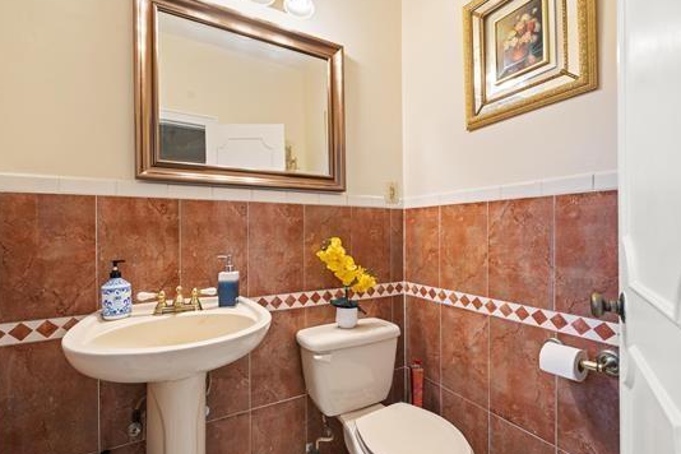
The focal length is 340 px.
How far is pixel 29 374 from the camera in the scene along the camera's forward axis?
3.38 feet

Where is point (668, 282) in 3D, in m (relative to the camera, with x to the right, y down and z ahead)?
(0.43, 0.07, 0.44)

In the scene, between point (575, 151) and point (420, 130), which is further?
point (420, 130)

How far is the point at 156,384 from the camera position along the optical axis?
102 centimetres

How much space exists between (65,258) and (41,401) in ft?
1.47

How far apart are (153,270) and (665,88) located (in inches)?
54.3

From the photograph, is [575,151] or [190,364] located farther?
[575,151]

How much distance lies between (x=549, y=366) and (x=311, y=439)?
104 cm

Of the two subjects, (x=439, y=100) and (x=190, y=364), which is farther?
(x=439, y=100)

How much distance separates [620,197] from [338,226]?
3.48 feet

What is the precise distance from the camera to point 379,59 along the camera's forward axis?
174cm

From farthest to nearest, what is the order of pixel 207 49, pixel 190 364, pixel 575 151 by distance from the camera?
pixel 207 49 → pixel 575 151 → pixel 190 364

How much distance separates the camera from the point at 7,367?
1004 mm

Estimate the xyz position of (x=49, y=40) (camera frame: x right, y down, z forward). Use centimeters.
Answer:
(-93, -60, 108)

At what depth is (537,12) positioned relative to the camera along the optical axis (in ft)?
3.94

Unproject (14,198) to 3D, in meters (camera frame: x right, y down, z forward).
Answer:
(-0.99, -0.09, 1.03)

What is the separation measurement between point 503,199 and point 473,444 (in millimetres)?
1033

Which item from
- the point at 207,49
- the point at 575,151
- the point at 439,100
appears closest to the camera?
the point at 575,151

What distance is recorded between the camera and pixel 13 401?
1.01 m

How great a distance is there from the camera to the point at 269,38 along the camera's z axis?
4.72 feet

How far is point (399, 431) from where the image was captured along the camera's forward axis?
1.18 m

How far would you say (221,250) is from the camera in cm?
131

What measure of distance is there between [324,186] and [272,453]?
1.17 m
